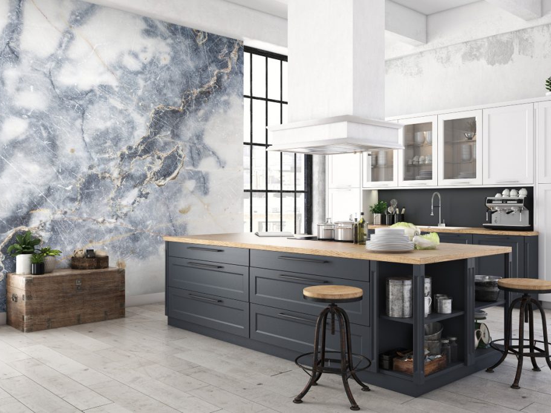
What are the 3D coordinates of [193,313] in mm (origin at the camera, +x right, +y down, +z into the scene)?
(-709, 921, 4671)

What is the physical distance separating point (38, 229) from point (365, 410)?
3.66 m

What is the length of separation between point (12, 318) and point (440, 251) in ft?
12.2

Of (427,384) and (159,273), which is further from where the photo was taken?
(159,273)

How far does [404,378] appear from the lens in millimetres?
3190

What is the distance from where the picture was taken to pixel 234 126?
22.2ft

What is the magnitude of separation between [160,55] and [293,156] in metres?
2.59

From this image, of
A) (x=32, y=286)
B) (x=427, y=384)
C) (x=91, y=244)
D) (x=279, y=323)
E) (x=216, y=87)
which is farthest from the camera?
(x=216, y=87)

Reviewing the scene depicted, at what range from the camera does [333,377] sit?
137 inches

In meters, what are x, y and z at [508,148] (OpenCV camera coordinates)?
(2.55, -0.64, 6.01)

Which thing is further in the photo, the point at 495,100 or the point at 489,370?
the point at 495,100

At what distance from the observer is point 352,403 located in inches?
117

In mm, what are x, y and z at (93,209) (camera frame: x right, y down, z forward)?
(-1871, 31, 5556)

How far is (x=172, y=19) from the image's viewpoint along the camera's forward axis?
6.01 m

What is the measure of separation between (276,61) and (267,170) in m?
1.53

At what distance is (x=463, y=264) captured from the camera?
3440mm

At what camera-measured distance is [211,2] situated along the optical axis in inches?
249

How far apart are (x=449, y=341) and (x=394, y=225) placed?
88 cm

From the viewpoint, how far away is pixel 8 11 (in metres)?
4.96

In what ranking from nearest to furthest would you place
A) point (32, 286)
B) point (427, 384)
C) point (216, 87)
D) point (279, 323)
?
point (427, 384) < point (279, 323) < point (32, 286) < point (216, 87)

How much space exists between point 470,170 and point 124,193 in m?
3.95

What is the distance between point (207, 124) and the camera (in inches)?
256
